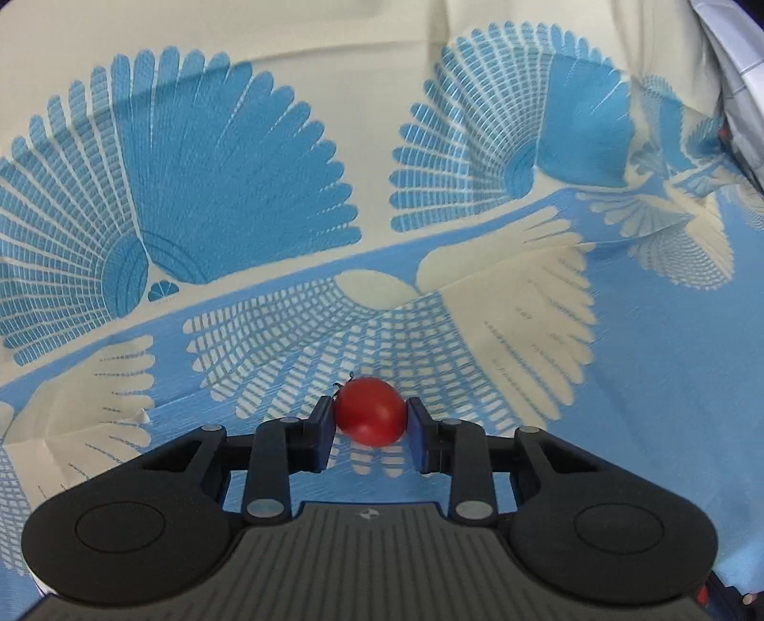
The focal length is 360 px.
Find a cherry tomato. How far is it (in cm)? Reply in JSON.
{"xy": [370, 410], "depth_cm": 13.9}
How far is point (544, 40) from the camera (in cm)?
17.9
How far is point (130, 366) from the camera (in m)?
0.176
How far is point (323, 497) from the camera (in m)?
0.142
